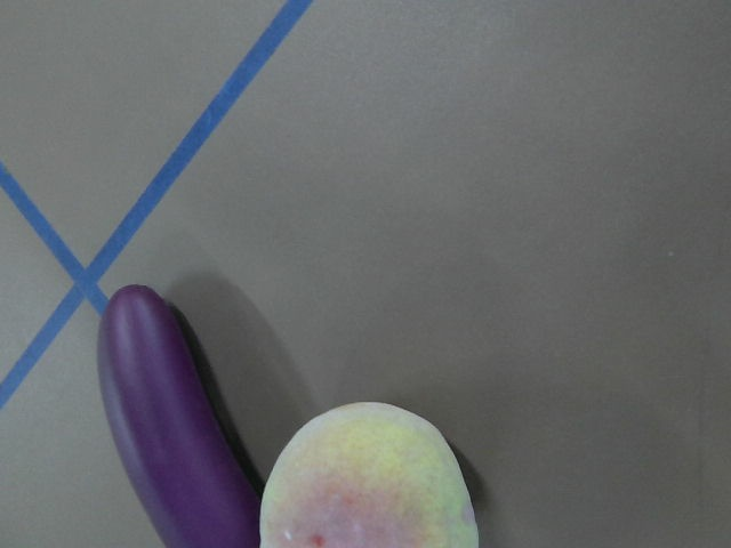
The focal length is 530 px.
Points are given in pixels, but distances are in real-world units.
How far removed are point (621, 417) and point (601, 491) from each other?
0.094 feet

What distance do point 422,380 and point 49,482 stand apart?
0.719 ft

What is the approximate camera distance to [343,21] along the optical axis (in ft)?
0.718

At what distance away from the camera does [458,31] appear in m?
0.203

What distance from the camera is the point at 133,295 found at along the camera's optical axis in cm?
23.2

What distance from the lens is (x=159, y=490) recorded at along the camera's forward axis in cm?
21.4

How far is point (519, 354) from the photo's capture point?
0.200 metres

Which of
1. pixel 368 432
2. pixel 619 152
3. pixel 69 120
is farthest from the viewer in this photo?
pixel 69 120

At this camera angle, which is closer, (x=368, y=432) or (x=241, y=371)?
(x=368, y=432)

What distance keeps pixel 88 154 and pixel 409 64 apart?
17.0 centimetres

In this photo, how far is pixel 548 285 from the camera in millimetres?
196

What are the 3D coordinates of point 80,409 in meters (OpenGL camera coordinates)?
(-0.149, -0.072, -0.276)

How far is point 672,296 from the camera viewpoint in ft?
0.598

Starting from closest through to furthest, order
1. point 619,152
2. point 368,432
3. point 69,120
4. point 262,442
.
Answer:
point 368,432
point 619,152
point 262,442
point 69,120

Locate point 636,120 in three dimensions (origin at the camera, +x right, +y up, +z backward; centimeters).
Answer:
(9.5, 5.3, -18.4)

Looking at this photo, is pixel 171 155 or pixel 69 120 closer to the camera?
pixel 171 155

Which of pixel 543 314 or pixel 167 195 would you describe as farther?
pixel 167 195

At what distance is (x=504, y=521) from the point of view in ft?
0.670

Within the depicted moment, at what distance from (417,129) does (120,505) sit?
0.236m

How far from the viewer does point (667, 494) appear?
18.5 cm

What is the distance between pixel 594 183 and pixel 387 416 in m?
0.110

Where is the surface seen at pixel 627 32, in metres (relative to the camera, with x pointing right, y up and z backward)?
(0.092, 0.084, -0.184)

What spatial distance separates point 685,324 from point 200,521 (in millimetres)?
195
